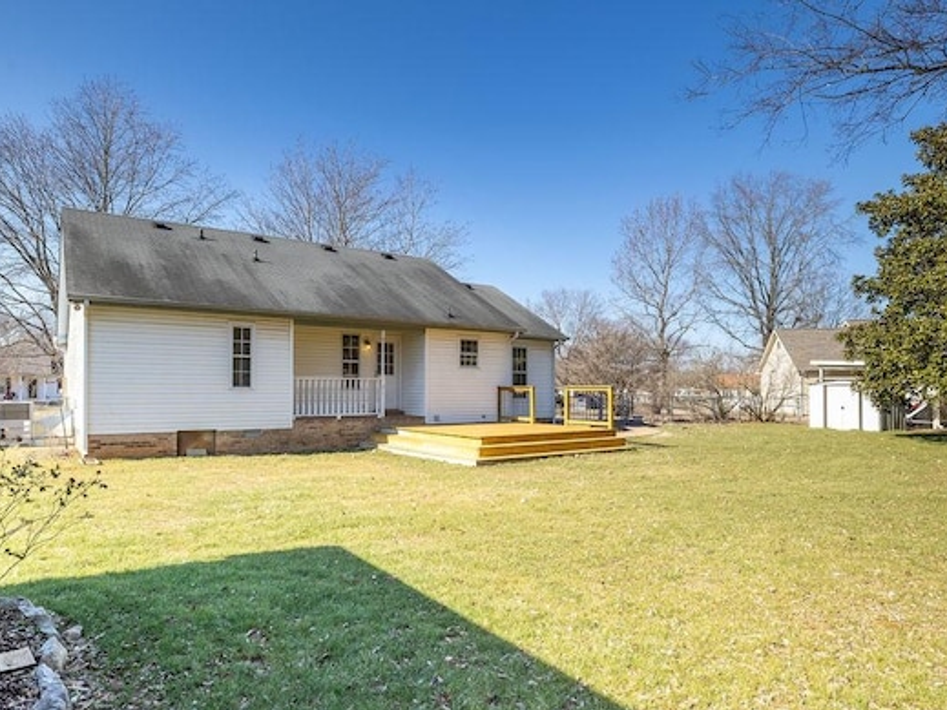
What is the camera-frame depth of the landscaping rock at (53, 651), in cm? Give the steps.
Edges: (57, 637), (43, 664)
Actual size across the view ≈ 16.7 cm
Size in pixels = √((57 − 43)² + (664 − 637)²) = 30 px
Focal length ≈ 570 px
Depth = focal length × actual size ÷ size in pixels = 570 × 16.7 ÷ 30 = 317.3 cm
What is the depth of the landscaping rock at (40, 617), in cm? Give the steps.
Edges: (19, 598), (57, 635)
Actual size across the view ≈ 33.4 cm
Size in pixels = √((57 − 19)² + (635 − 598)²) = 53 px
Depth = focal length × actual size ÷ size in pixels = 570 × 33.4 ÷ 53 = 359.2 cm
